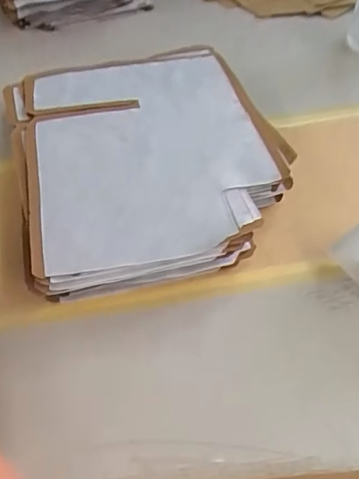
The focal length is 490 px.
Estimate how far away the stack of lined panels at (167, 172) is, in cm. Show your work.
Opposite edges: (21, 199), (296, 153)
Physical size ≈ 23.7 cm
Size in pixels = sqrt((296 - 21)^2 + (199 - 153)^2) = 279 px
Depth = focal length * physical size / size in pixels = 490 * 23.7 / 279 = 41.6 cm
